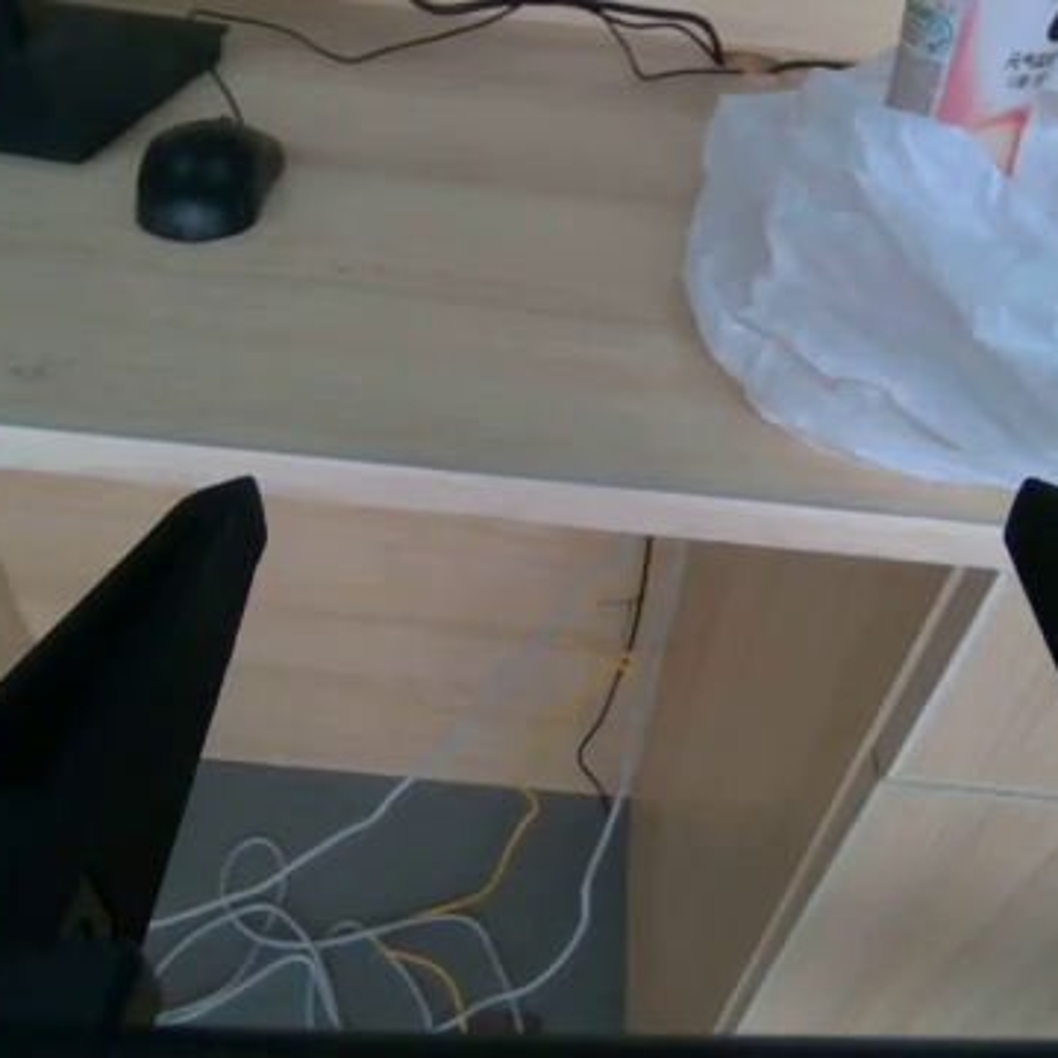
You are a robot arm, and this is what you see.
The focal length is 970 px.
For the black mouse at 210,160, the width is 2.0 inches.
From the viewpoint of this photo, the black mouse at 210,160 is 15.8 inches away.
